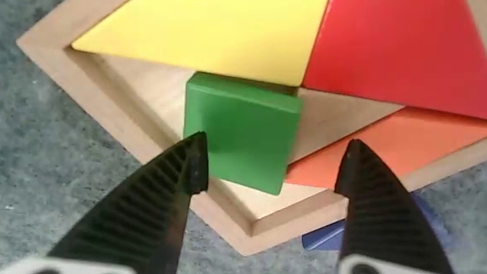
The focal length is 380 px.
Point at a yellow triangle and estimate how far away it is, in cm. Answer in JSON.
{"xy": [234, 9], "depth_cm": 11.2}
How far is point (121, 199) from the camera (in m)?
0.10
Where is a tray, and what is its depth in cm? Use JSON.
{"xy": [90, 84], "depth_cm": 12.5}
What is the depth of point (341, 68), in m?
0.12
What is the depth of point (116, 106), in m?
0.13
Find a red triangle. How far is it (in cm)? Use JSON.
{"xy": [403, 9], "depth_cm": 10.9}
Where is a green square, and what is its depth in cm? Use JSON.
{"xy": [241, 132], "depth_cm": 12.7}
